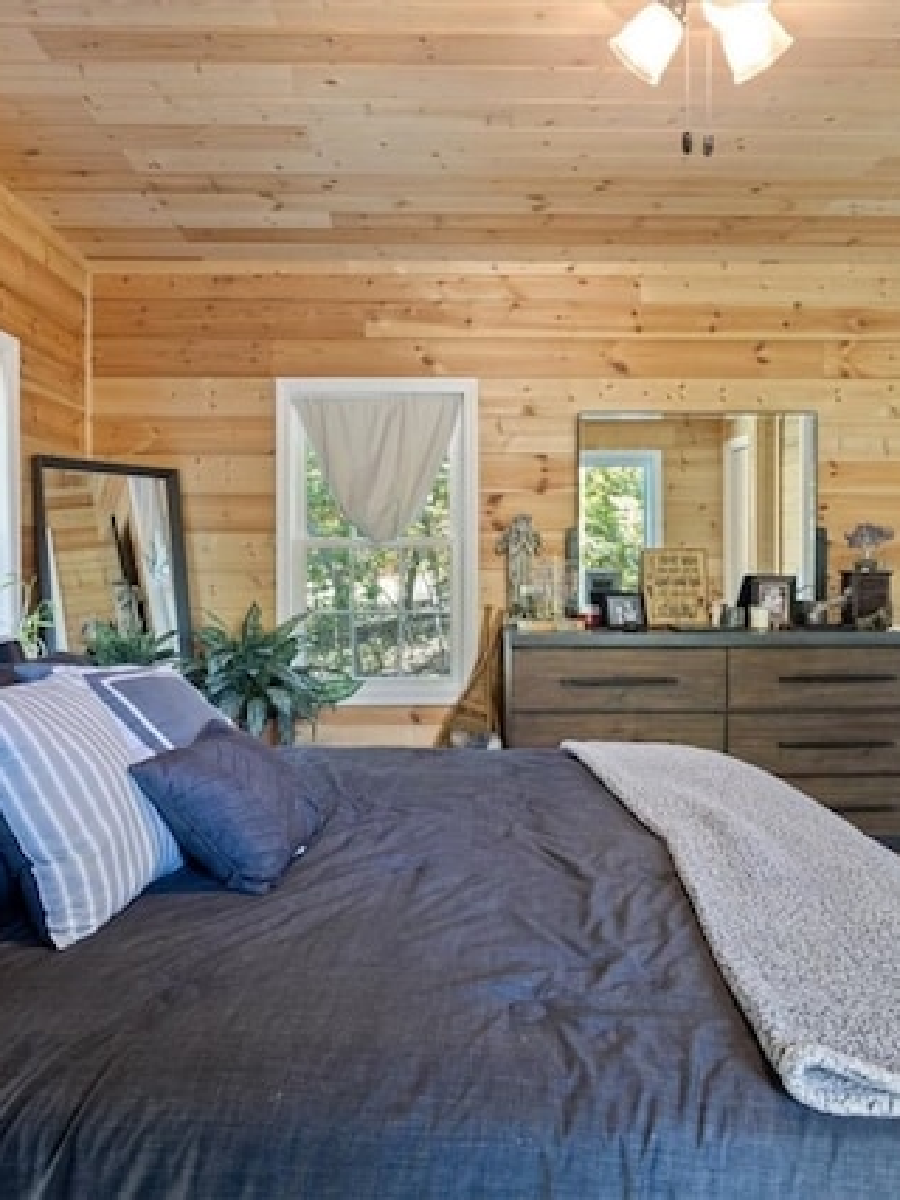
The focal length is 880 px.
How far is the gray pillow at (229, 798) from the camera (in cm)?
141.1
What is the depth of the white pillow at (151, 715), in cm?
170.6
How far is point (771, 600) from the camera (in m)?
3.803
